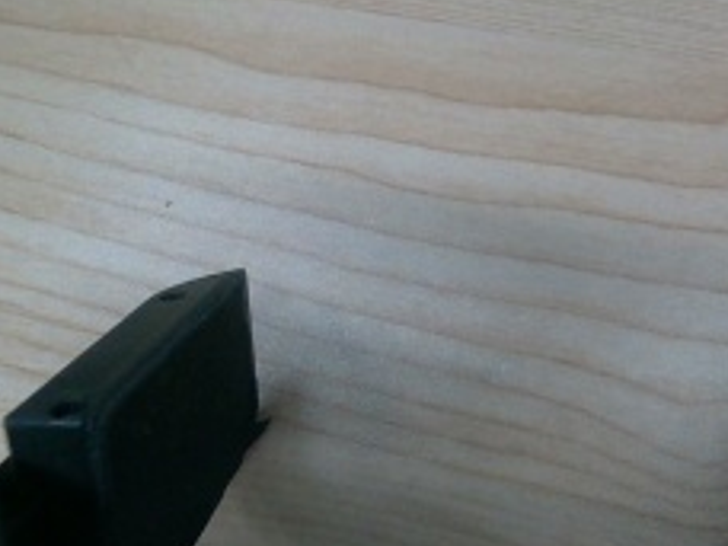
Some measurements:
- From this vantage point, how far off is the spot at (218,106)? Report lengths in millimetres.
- 133 mm
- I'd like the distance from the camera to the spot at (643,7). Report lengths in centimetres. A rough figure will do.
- 13 cm
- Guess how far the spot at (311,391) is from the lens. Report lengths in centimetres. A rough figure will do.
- 10 cm
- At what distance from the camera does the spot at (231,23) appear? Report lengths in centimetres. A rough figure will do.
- 14 cm
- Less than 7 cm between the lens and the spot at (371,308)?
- No
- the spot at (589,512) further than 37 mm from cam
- Yes
